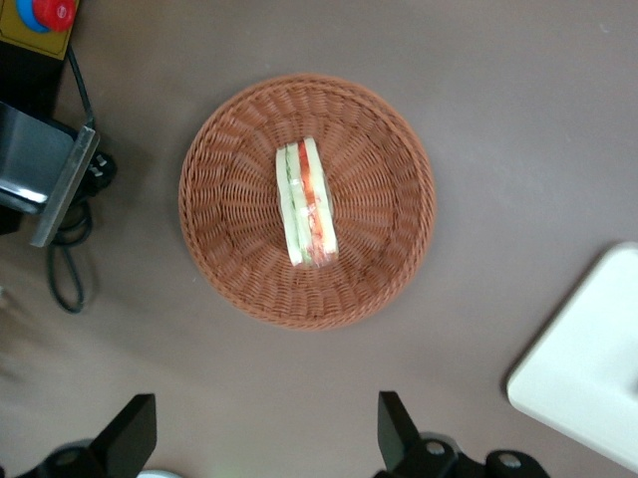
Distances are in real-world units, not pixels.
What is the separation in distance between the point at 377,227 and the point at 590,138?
0.276 meters

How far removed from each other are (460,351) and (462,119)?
308 mm

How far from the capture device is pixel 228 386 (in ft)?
1.859

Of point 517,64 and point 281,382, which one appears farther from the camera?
point 281,382

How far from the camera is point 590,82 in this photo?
44.7 centimetres

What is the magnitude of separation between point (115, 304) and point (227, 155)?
0.892ft

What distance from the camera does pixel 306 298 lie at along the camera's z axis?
19.66 inches

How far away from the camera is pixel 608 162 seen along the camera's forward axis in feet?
1.534

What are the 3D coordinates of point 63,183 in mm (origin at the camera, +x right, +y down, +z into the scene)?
(-286, -67, 425)

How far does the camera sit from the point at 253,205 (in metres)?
0.483

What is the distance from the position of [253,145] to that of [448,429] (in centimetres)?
48.8

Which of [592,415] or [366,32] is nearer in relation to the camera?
[366,32]

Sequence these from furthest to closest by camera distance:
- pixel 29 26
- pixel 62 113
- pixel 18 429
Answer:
pixel 18 429 > pixel 62 113 > pixel 29 26

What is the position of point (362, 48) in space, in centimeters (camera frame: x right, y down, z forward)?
(4.7, -22.8, 44.8)

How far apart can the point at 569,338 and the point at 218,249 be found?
19.01 inches

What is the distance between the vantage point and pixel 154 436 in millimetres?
148

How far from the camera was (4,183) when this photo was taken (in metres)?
0.435

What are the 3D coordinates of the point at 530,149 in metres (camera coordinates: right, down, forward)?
(0.254, -0.115, 0.467)

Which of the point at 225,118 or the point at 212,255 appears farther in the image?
the point at 212,255

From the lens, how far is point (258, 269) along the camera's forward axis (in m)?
0.506

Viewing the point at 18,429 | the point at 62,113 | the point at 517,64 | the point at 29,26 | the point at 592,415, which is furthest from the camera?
the point at 18,429

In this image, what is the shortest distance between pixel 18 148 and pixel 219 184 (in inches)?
8.58

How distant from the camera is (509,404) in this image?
1.817 feet
